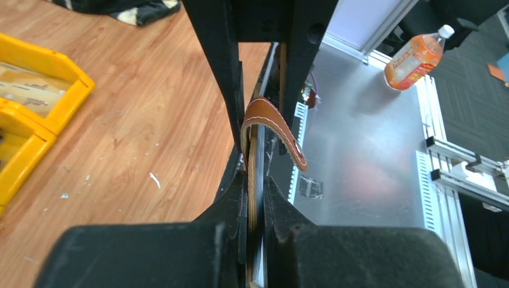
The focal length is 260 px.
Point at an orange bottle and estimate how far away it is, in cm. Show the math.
Position in the image: (416, 59)
Edges: (407, 42), (432, 69)
Apparent size = sqrt((432 - 407)^2 + (69 - 42)^2) = 37 px
Actual size ≈ 10.3 cm
Distance = focal length * actual size / apparent size = 260 * 10.3 / 37 = 72.4 cm
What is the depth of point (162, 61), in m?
0.585
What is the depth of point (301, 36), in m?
0.123
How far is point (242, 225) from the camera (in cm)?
7.9
